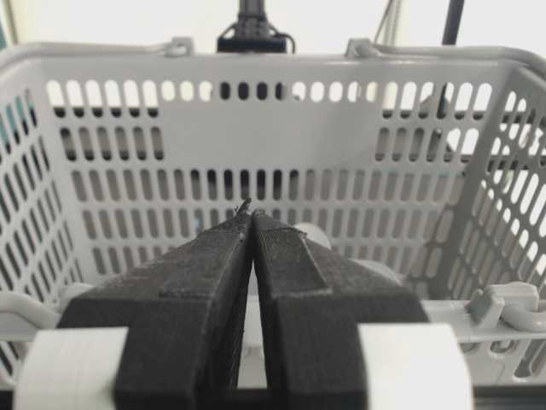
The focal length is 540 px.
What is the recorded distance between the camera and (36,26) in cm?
114.5

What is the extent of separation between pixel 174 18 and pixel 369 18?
41.1 centimetres

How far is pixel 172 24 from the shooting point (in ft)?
3.74

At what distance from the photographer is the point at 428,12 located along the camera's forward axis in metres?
1.16

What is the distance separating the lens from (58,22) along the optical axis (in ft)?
3.74

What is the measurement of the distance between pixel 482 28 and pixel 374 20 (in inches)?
10.92

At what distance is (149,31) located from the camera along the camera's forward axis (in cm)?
114.7

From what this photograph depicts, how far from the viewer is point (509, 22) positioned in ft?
4.03

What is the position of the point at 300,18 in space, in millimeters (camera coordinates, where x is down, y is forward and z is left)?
(-385, 1144, -79)

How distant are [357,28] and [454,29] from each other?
20.8 centimetres

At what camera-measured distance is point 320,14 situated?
3.746 ft

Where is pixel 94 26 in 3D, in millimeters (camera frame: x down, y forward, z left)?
(-369, 1142, 356)

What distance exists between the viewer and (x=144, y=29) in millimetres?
1144
